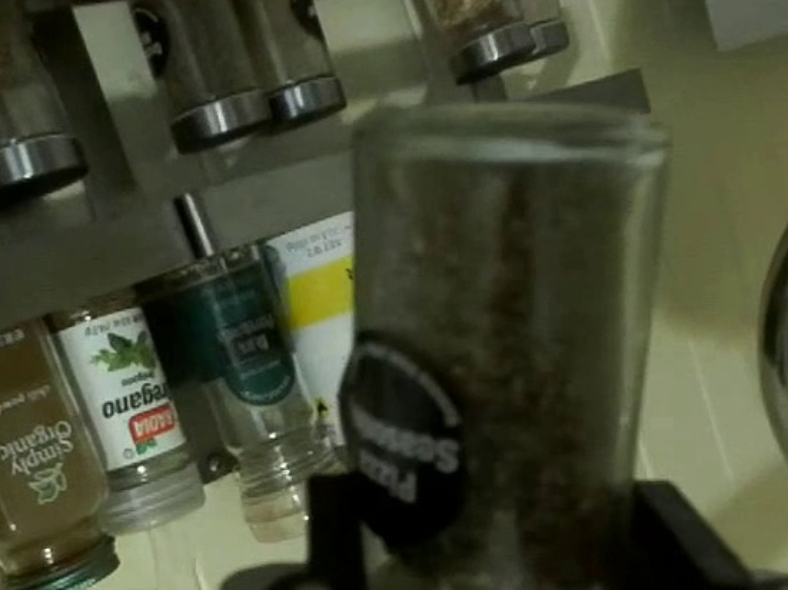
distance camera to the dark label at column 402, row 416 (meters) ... 0.140
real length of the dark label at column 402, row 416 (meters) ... 0.028
